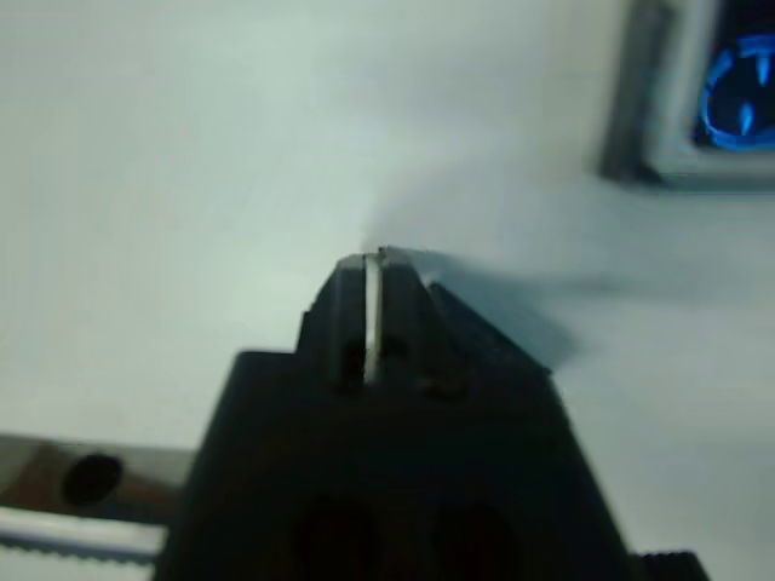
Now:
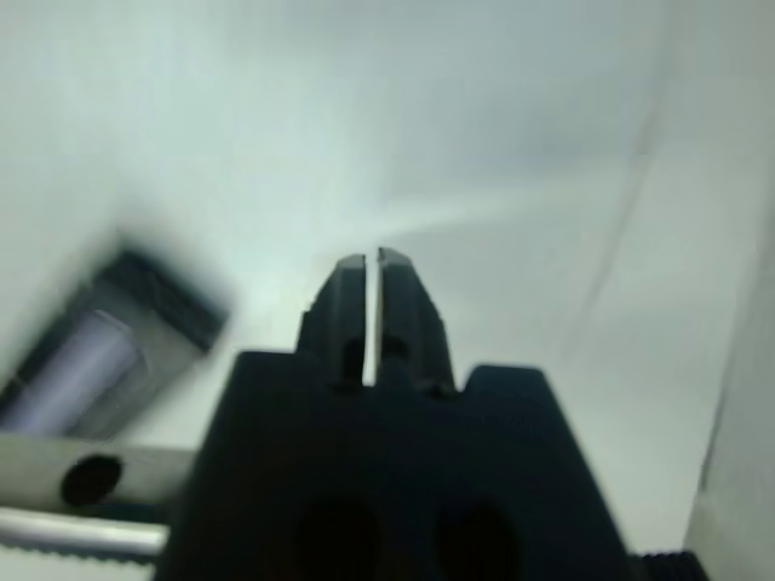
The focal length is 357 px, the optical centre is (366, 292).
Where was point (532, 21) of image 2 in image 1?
out of view
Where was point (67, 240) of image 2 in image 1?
hidden
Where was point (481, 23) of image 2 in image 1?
out of view
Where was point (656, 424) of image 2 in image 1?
out of view
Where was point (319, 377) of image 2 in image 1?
on the gripper
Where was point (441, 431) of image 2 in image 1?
on the gripper
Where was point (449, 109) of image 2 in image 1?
out of view
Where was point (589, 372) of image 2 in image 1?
out of view
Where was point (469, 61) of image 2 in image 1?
out of view
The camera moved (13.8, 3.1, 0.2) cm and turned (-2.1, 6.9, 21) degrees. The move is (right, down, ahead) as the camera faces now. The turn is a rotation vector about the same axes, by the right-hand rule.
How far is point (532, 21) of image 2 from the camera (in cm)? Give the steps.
Match in image 1: out of view, so can't triangulate
Depth ≈ 12.2 cm
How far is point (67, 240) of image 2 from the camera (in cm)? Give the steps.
Match in image 1: hidden, so can't triangulate
Depth ≈ 14.3 cm
